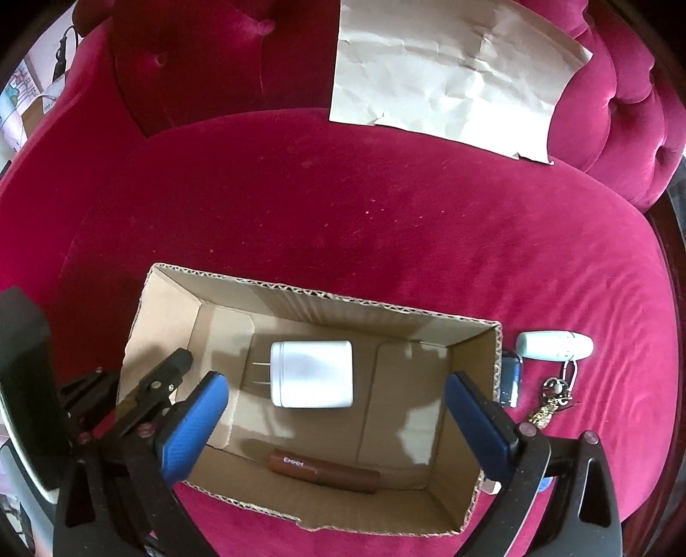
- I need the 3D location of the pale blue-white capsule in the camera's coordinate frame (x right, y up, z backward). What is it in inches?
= 6.6, -1.4, -6.0
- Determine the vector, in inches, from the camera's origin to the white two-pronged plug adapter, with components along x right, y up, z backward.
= -0.6, -1.9, -5.9
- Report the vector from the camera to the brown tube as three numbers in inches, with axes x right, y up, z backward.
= -0.3, -4.2, -5.5
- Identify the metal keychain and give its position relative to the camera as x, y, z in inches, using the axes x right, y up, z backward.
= 7.1, -3.4, -5.9
